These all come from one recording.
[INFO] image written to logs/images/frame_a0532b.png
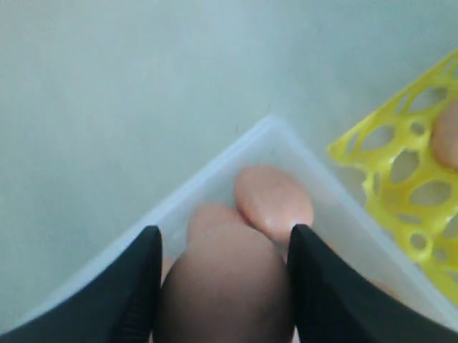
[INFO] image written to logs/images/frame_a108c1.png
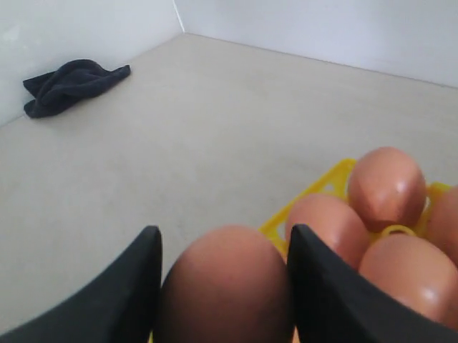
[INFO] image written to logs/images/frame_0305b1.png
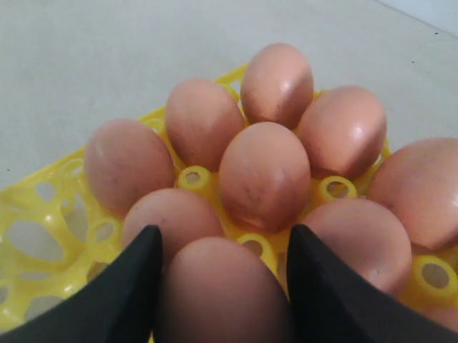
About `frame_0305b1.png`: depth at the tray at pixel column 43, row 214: 7.4in
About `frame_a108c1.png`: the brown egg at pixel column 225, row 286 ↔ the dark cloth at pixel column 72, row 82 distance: 26.3in
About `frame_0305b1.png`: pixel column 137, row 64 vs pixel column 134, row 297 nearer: pixel column 134, row 297
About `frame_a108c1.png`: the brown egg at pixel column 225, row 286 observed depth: 3.6in
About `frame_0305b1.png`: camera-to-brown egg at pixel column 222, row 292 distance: 3.5in
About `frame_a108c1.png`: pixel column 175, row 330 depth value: 3.6in
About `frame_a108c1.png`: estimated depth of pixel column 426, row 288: 5.6in
